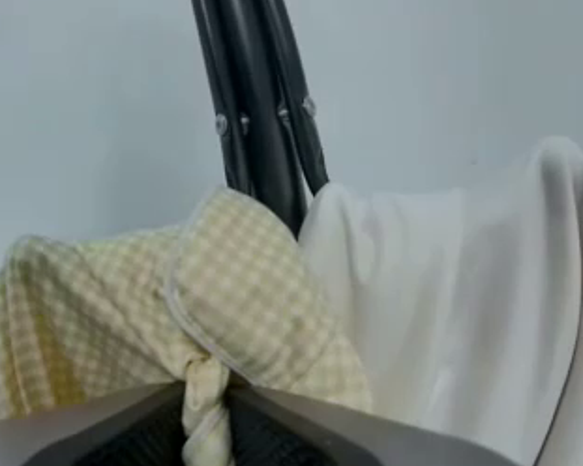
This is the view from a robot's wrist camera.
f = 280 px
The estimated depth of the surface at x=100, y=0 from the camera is 48 cm.
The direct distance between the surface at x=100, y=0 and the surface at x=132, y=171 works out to 47 cm.
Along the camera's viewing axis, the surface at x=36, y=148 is 52 cm out.
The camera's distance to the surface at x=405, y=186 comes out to 58 cm.
